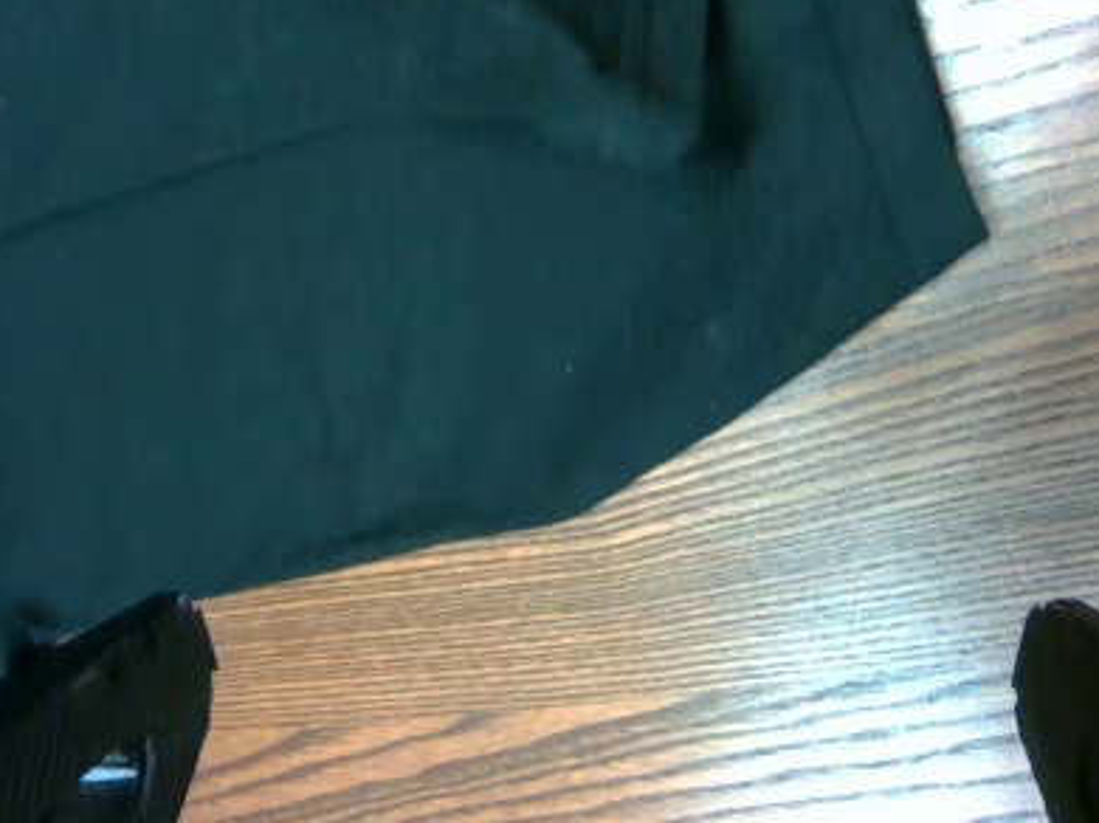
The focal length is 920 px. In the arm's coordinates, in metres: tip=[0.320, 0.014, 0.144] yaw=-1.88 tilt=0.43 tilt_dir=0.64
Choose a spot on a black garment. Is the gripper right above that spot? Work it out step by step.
Black garment: at (333, 156)
Spot straight below the gripper: (823, 347)
Offset right in the picture ≈ -0.152 m
Offset up in the picture ≈ 0.047 m
Picture right, in the arm's axes = (cos(yaw), sin(yaw)) = (cos(-1.88), sin(-1.88)) = (-0.304, -0.953)
Picture up, in the arm's axes = (-sin(yaw), cos(yaw)) = (0.953, -0.304)
Move = offset right * picture right + offset up * picture up = -0.152 * (-0.304, -0.953) + 0.047 * (0.953, -0.304) = (0.091, 0.131) m
New position = tip + move = (0.320, 0.014) + (0.091, 0.131) = (0.411, 0.145) m
Length of the move = sqrt(0.091^2 + 0.131^2) = 0.160 m
Lined up (within 0.02 m)? 0.160 >= 0.02, so no
